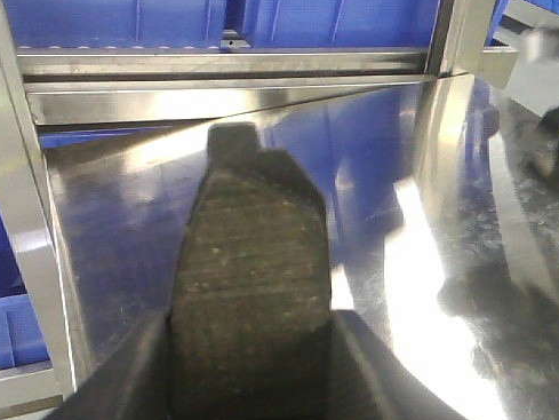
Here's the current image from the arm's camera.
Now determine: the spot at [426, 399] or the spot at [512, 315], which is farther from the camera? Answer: The spot at [512, 315]
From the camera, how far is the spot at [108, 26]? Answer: Around 71.5 centimeters
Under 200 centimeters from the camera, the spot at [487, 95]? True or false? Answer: True
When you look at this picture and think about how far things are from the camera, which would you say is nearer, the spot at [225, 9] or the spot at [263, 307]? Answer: The spot at [263, 307]
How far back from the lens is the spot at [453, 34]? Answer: Around 78.5 centimeters
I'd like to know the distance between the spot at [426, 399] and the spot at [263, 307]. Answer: Around 3.8 centimeters
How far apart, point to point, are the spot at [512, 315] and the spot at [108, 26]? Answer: Around 57.4 centimeters
